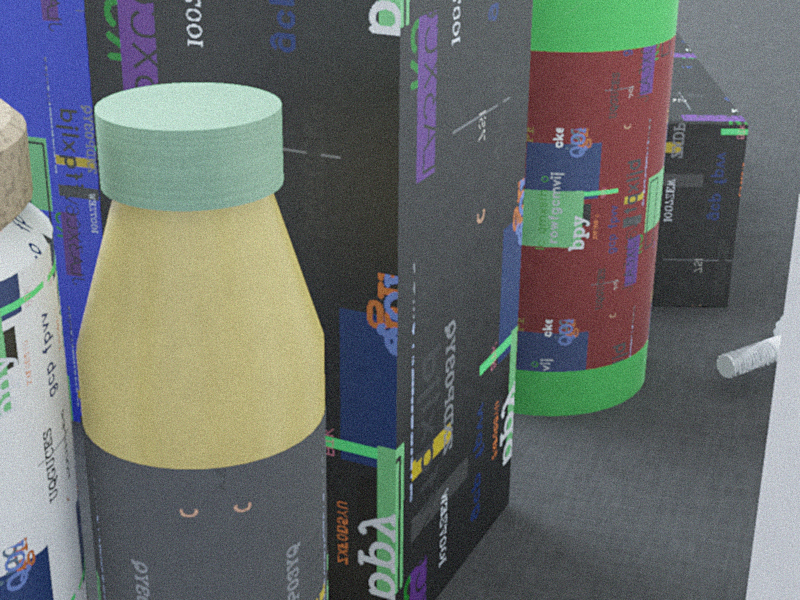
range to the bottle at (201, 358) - 21.5 cm
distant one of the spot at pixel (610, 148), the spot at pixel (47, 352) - The spot at pixel (610, 148)
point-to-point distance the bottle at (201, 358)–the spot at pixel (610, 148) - 19.7 cm
